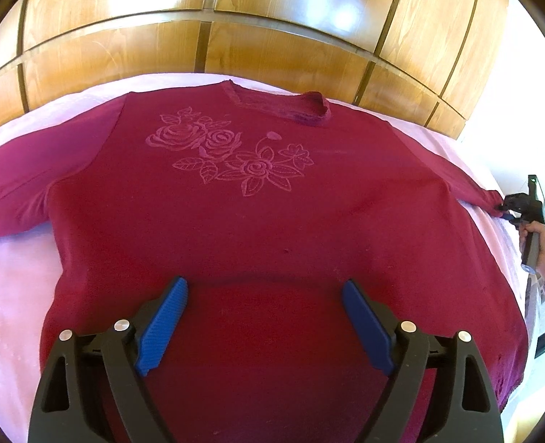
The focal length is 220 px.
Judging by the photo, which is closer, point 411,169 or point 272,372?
point 272,372

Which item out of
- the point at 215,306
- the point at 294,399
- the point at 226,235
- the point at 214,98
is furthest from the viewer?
the point at 214,98

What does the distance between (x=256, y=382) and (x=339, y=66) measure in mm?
561

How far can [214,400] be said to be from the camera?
68mm

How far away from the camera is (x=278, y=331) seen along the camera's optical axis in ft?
0.316

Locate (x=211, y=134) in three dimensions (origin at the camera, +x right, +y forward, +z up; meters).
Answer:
(-0.052, 0.176, 0.075)

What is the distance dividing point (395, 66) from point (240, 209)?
0.613 m

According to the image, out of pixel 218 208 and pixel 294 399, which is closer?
pixel 294 399

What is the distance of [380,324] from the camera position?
70 mm

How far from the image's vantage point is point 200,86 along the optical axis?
231mm

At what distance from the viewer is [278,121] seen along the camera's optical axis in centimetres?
21.4

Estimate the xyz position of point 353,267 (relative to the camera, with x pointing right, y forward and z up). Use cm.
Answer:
(5.0, 12.9, -2.8)

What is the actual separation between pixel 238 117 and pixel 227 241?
0.140 meters

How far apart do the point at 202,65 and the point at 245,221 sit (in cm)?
36.7

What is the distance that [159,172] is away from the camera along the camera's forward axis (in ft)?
0.450

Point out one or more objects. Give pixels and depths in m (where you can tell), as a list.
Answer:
- pink bedspread (10, 289)
- maroon sweater (266, 206): 0.143 m
- wooden panelled wardrobe (266, 36): 0.313 m

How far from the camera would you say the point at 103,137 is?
141 millimetres

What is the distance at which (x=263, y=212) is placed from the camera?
140mm
